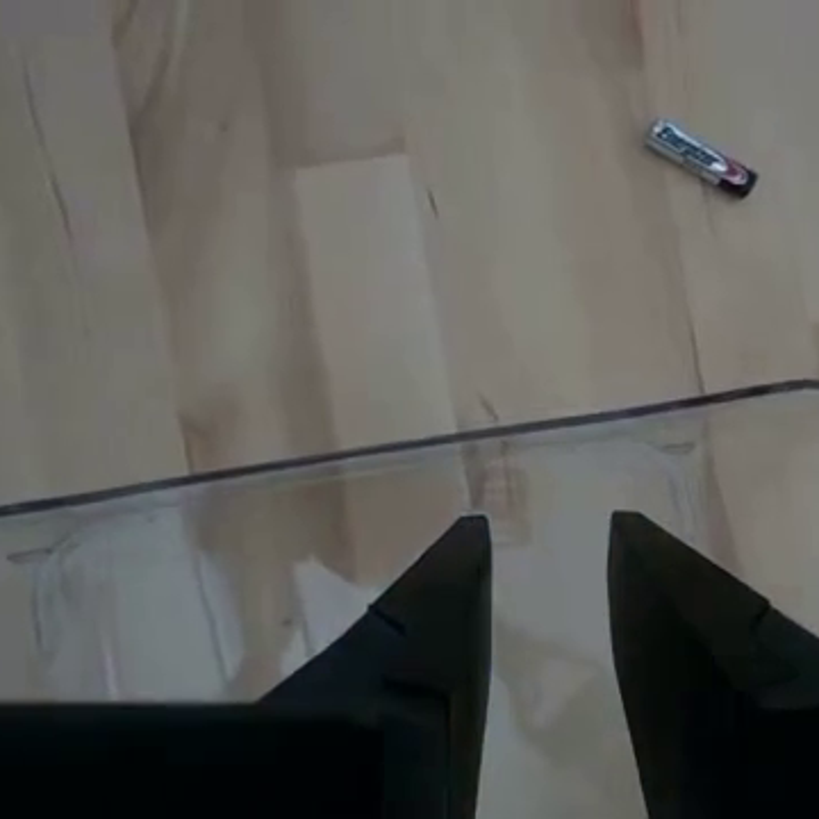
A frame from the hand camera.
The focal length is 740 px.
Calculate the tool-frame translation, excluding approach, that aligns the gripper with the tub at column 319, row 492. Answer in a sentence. You'd move 61 mm left and 59 mm down.
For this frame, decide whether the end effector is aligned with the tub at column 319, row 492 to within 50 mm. no
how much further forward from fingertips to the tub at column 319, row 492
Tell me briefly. 132 mm ahead.
